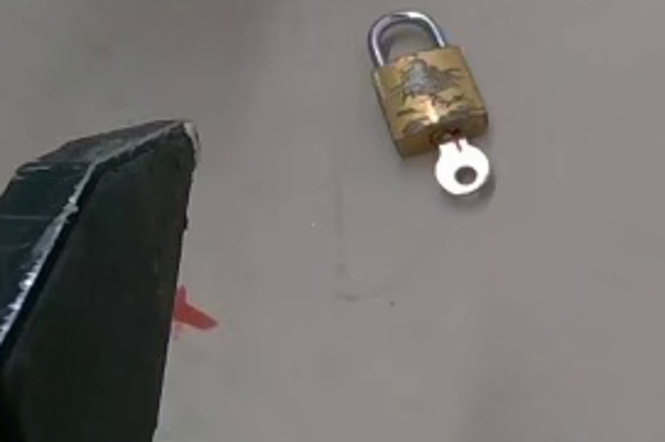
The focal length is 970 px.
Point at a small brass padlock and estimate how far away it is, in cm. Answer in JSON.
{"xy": [433, 104], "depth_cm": 23.3}
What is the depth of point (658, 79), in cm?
24.4
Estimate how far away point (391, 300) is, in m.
0.21
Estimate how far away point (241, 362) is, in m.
0.21
